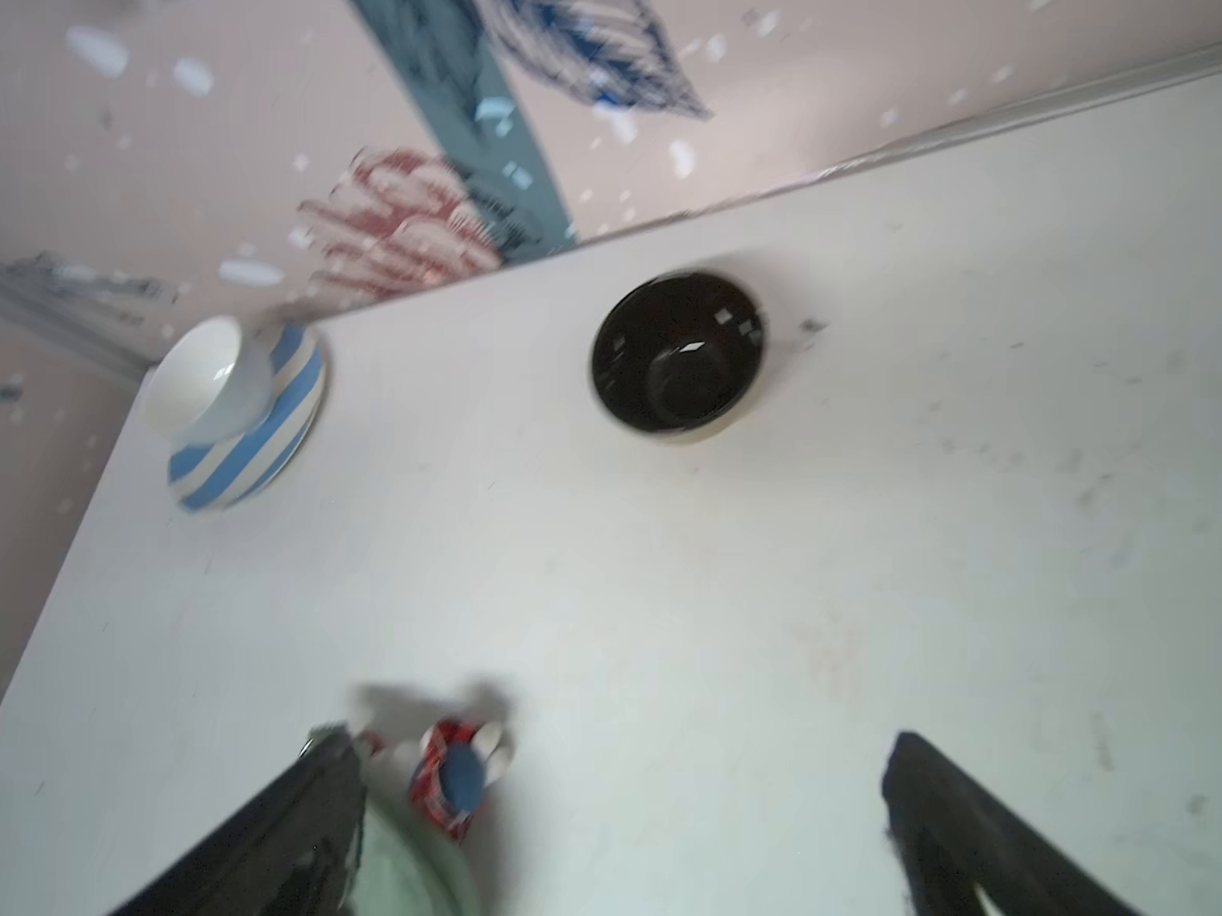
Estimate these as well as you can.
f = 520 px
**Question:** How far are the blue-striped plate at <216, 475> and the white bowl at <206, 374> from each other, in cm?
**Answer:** Approximately 9.4 cm

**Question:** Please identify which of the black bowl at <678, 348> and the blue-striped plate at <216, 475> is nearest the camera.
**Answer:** The black bowl

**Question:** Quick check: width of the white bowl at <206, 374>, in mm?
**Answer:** Approximately 118 mm

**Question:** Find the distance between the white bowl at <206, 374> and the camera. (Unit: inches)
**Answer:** Approximately 20.5 in

